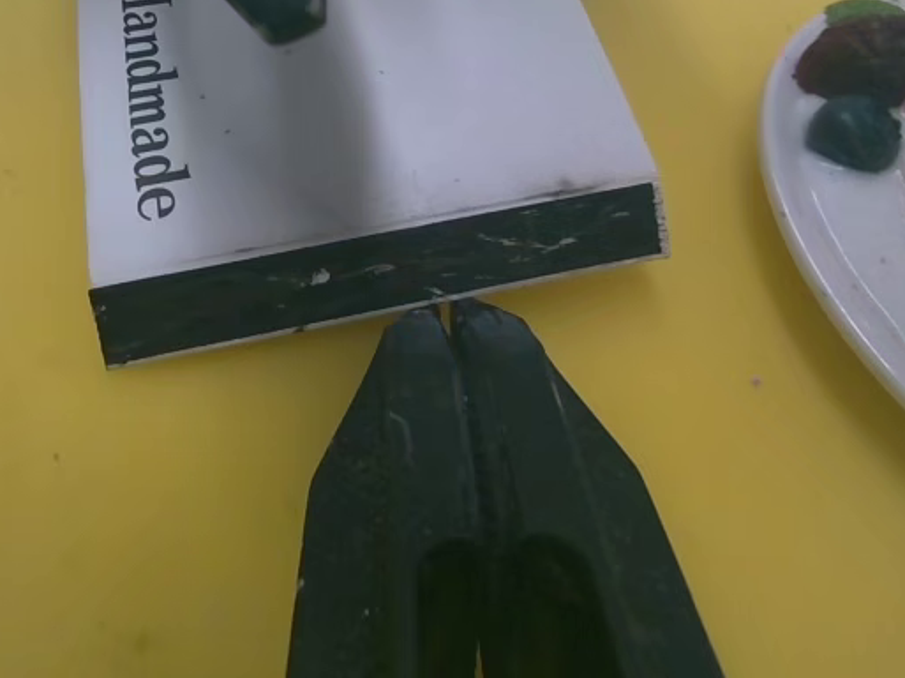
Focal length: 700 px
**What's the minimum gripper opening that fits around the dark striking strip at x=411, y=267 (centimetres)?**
1.1 cm

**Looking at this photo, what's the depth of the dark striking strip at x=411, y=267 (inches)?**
3.9 in

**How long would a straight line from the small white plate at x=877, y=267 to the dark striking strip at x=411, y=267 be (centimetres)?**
7.3 cm

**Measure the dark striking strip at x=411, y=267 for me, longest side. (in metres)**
0.082 m

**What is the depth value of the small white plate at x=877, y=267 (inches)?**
4.2 in

